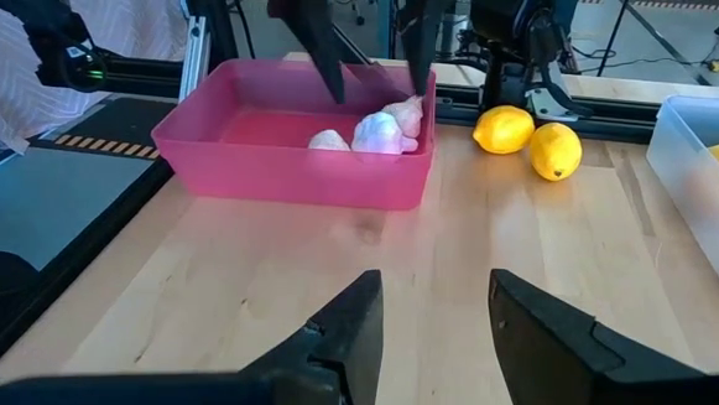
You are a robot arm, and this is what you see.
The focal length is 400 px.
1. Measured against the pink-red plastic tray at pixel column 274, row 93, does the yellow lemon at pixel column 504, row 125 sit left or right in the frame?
right
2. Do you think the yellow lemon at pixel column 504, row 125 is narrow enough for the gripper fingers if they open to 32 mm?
no
